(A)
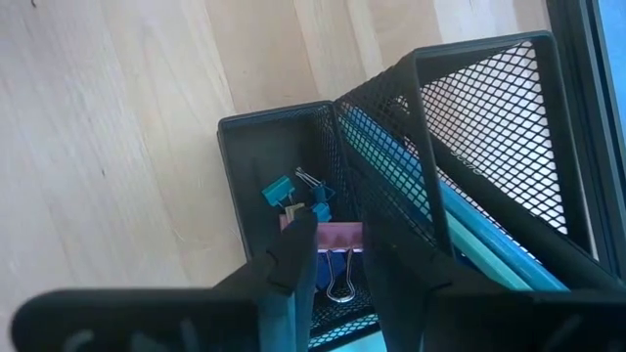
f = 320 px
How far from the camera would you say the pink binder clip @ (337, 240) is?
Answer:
~10.3 cm
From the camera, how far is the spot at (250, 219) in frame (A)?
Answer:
~17.2 cm
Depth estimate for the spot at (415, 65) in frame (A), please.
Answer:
~9.3 cm
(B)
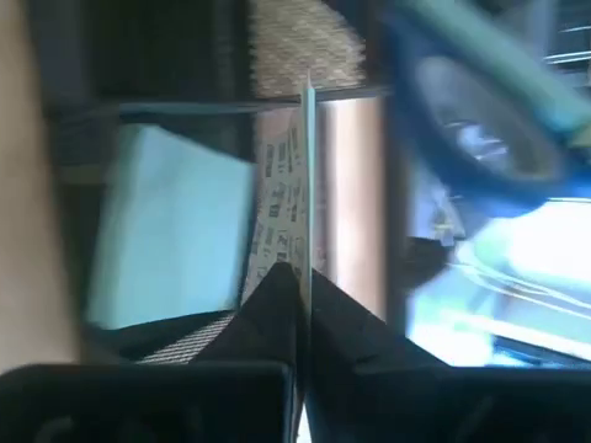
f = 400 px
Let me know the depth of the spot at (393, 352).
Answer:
~6.3 cm
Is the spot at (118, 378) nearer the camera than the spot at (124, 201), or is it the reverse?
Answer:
the spot at (118, 378)
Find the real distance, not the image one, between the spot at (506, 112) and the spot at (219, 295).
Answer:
~14.9 cm
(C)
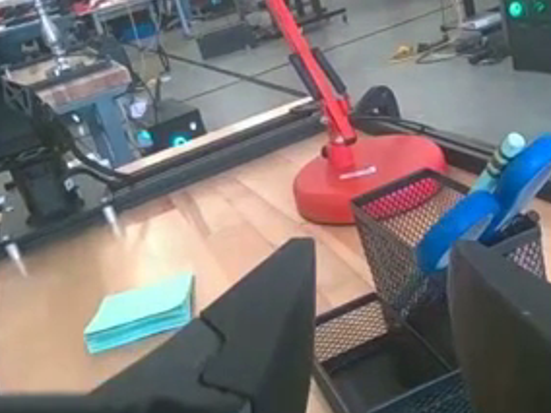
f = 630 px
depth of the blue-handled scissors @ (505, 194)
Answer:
~23.3 cm
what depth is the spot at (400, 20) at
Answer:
~459.6 cm
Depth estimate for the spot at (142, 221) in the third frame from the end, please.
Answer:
~15.9 cm
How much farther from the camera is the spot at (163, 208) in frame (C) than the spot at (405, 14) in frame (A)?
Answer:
52.1 cm
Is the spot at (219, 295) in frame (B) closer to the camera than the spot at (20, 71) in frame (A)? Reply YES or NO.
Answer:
NO
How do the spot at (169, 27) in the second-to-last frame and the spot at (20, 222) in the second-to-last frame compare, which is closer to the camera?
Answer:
the spot at (20, 222) in the second-to-last frame
